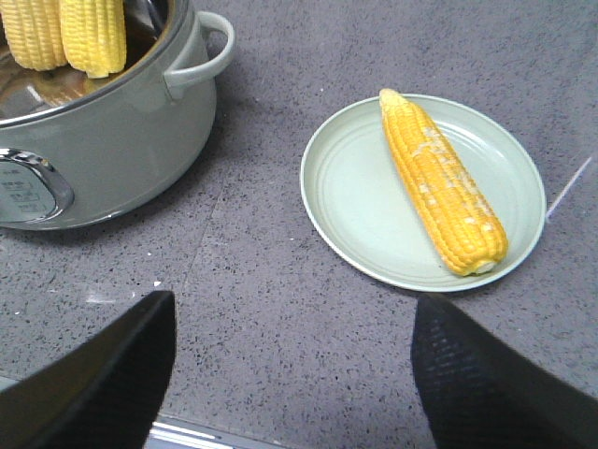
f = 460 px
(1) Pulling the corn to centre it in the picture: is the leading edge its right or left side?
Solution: left
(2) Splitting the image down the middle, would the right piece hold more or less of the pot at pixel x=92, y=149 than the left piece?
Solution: less
